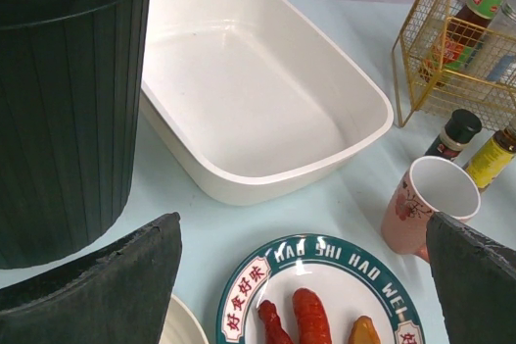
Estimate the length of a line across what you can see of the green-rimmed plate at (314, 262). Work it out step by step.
True span ≈ 19.7 cm
Opposite edges: (217, 319), (418, 319)
Span in pixels = 418 − 217 = 201 px
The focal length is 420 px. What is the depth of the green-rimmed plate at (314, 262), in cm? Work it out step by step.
Depth = focal length × true span ÷ span in pixels = 420 × 19.7 ÷ 201 = 41.2 cm
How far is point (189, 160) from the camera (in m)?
0.423
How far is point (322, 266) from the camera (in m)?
0.442
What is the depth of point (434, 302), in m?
0.466
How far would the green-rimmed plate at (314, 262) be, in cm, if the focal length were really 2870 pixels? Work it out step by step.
Depth = focal length × true span ÷ span in pixels = 2870 × 19.7 ÷ 201 = 281.3 cm
